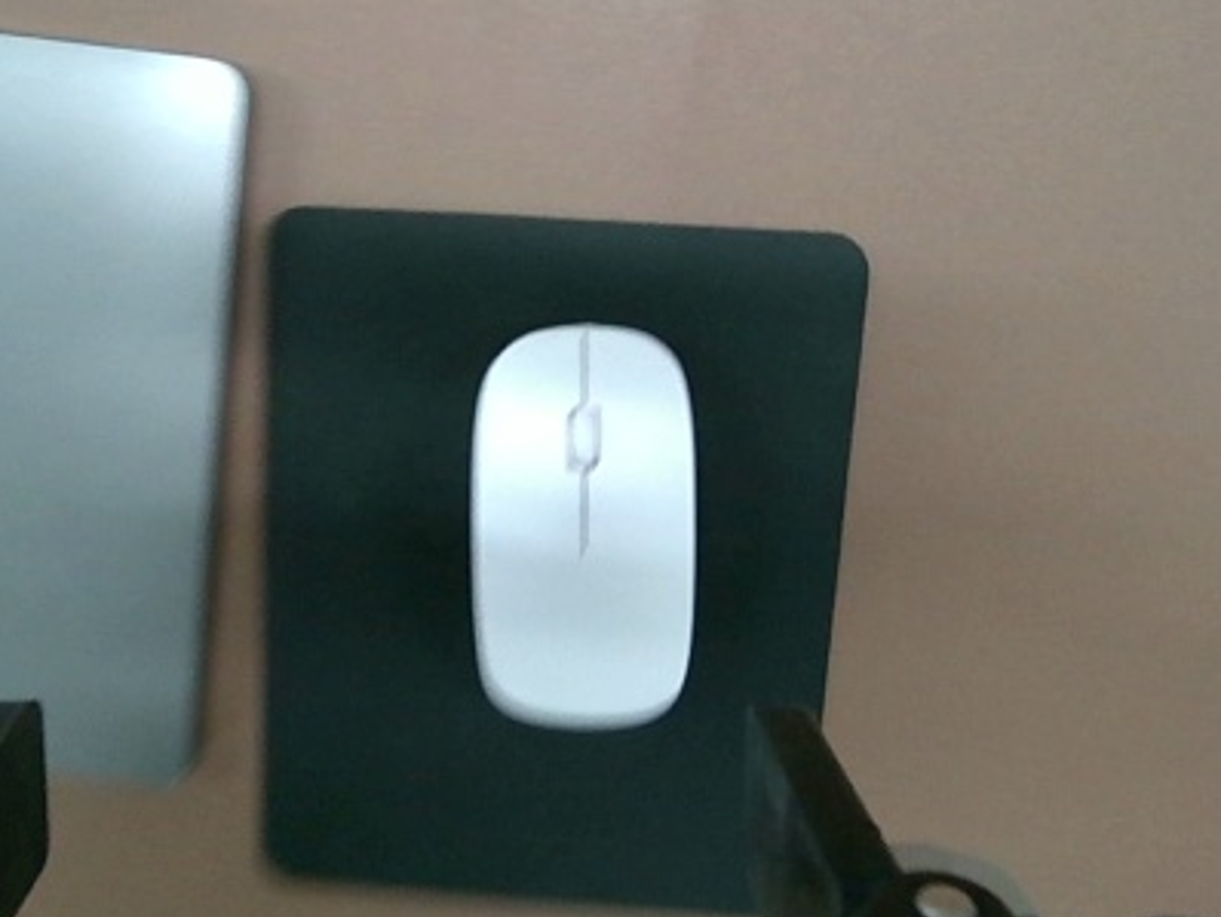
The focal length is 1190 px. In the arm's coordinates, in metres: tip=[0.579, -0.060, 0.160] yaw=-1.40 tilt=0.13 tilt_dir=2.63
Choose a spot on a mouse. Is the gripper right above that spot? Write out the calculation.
Mouse: pixel (581, 437)
Where the gripper would land: (483, 402)
Gap right in the image ≈ 0.026 m
Gap up in the image ≈ -0.009 m
Image right, in the arm's axes = (cos(yaw), sin(yaw)) = (cos(-1.40), sin(-1.40)) = (0.170, -0.985)
Image up, in the arm's axes = (-sin(yaw), cos(yaw)) = (0.985, 0.170)
Move = gap right × image right + gap up × image up = 0.026 × (0.170, -0.985) + (-0.009) × (0.985, 0.170) = (-0.004, -0.027) m
Target = tip + move = (0.579, -0.060) + (-0.004, -0.027) = (0.575, -0.087) m
Length of the move = √((-0.004)² + (-0.027)²) = 0.027 m
Lined up (within 0.02 m)? 0.027 ≥ 0.02, so no
